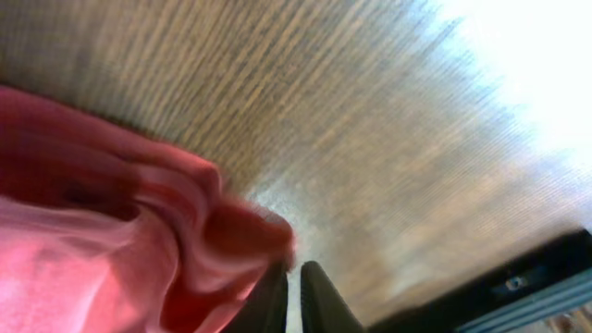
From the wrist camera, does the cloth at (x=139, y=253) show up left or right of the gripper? left
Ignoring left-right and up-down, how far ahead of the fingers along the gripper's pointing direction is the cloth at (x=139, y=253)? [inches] 0.8 inches
